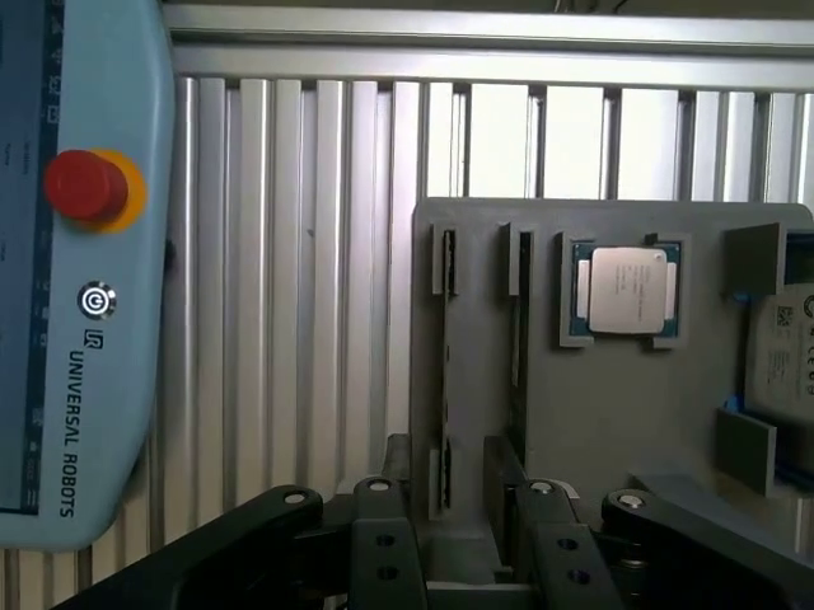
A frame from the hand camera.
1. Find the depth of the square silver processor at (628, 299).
0.245 m from the camera.
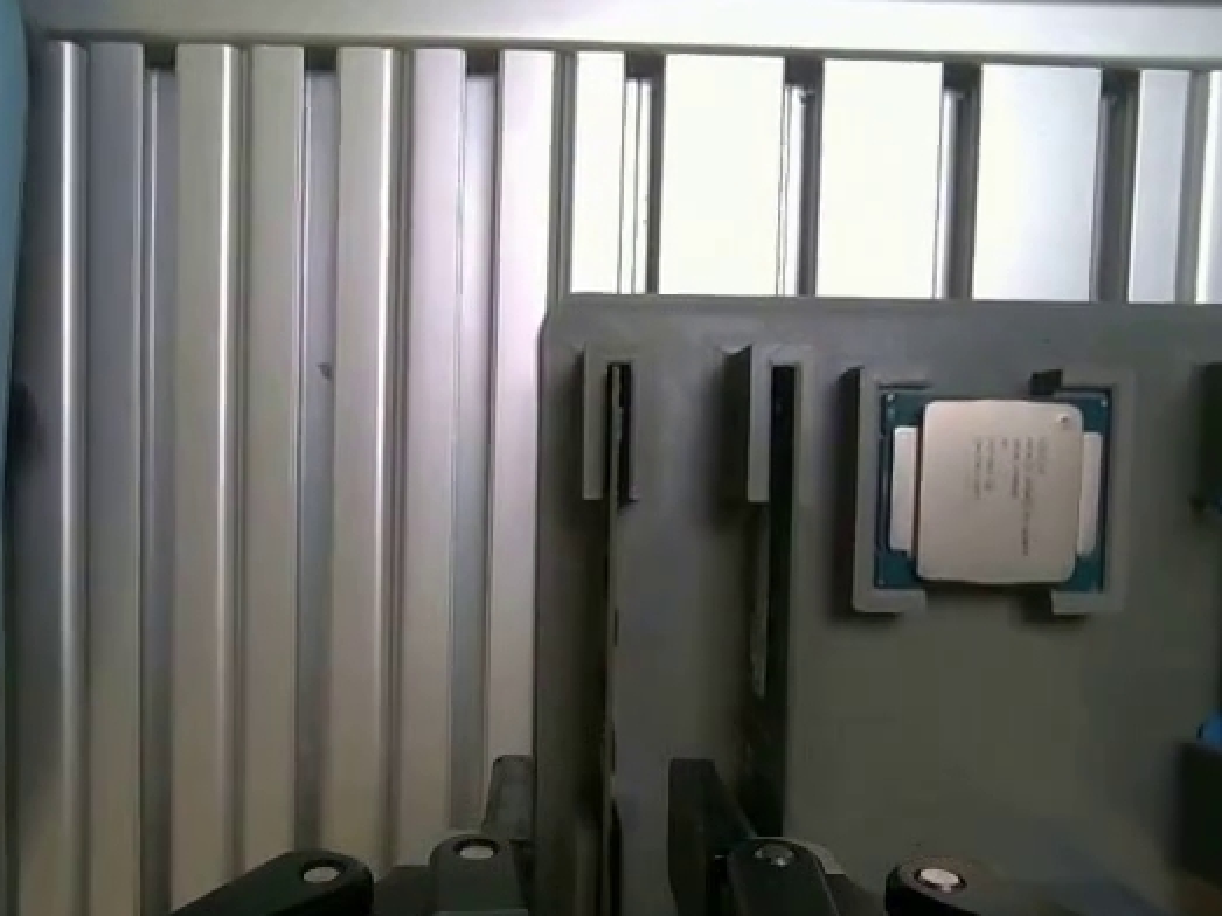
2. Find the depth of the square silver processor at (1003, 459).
0.210 m from the camera.
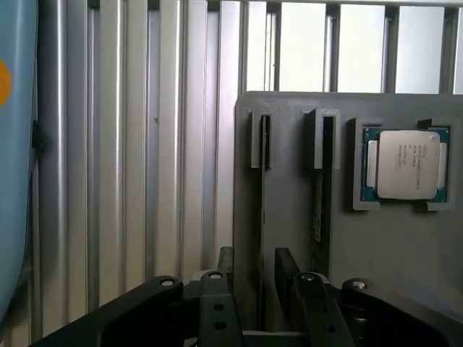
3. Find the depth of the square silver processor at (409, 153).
0.172 m from the camera.
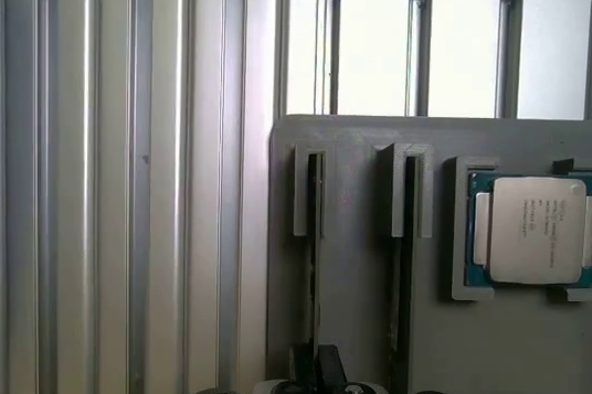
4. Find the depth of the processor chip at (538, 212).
0.169 m from the camera.
